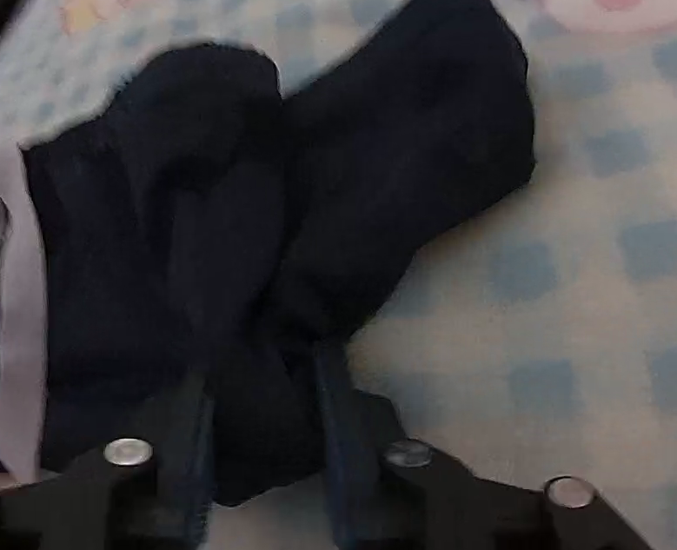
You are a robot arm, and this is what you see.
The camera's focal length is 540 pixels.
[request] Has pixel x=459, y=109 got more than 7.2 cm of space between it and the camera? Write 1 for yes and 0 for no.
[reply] 1
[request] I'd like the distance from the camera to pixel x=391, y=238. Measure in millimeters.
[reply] approx. 119 mm
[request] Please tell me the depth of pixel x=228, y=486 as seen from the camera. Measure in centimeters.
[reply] approx. 11.0 cm
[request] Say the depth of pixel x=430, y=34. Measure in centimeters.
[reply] approx. 12.1 cm
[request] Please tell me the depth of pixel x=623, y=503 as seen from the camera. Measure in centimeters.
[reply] approx. 8.8 cm
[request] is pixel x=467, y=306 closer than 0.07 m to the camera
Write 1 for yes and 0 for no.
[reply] 0
